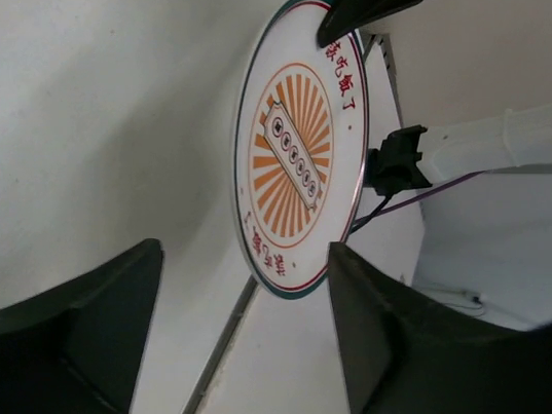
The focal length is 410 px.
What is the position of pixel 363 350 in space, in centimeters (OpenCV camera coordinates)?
(2.1, 3.5, 9.8)

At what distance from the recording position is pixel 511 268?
1331 millimetres

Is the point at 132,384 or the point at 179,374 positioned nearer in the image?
the point at 132,384

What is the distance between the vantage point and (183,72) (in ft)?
1.230

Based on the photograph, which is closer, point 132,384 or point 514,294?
point 132,384

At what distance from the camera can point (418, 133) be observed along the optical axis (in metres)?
0.565

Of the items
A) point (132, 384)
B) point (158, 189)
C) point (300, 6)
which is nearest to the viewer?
point (132, 384)

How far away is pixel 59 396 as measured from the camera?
0.074 metres

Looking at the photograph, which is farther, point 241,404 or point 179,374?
point 241,404

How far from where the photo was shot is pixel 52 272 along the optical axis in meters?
0.279

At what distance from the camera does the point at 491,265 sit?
1.354m

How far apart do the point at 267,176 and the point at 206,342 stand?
0.264 m

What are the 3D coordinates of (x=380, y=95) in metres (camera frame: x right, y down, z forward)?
(0.209, -0.224, 0.815)

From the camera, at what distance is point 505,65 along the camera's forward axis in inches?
29.49

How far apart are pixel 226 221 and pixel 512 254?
1.139m

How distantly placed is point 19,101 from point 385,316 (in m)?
0.273

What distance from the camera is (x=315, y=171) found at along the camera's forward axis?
0.273 metres

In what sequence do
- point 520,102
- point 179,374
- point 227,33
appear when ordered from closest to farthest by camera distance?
point 179,374
point 227,33
point 520,102

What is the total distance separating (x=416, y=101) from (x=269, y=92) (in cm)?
75.7

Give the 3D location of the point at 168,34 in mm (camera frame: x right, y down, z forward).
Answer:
(-97, -156, 357)

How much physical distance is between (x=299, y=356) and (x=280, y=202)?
16.10 inches

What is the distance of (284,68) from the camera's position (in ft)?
0.726

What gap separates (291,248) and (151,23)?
238 millimetres
